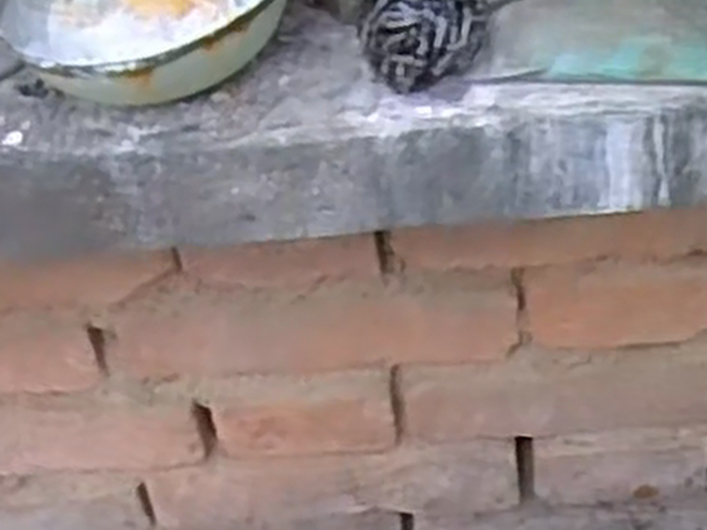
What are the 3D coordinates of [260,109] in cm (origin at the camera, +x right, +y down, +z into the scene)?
(-3.8, -6.5, 48.8)

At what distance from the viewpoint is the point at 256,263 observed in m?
0.669

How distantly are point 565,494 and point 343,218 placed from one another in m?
0.348

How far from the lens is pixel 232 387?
2.370ft

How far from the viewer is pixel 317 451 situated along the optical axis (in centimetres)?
74.8

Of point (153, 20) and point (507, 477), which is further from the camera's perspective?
point (507, 477)

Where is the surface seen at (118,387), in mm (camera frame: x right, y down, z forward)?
(-141, 74, 725)

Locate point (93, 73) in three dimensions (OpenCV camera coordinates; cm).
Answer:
(-9.9, -7.3, 45.4)

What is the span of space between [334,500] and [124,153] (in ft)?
1.215

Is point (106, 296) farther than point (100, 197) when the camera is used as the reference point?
Yes

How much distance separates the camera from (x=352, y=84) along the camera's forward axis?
49.6 centimetres

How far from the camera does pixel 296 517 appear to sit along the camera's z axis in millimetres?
786

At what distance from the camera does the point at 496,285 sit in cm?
66.9

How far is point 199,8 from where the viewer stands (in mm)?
518

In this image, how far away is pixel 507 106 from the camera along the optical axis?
0.467m

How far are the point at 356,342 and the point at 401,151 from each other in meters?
0.250

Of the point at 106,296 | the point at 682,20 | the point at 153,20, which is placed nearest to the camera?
the point at 682,20

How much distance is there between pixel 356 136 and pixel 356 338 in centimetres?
25.1

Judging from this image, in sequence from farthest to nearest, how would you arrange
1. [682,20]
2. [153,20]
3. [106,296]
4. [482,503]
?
[482,503]
[106,296]
[153,20]
[682,20]

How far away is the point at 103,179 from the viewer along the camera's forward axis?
1.571ft

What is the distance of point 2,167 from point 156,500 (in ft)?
1.172

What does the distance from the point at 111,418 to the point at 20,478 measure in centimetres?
8.7

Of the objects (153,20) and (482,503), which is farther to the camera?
(482,503)
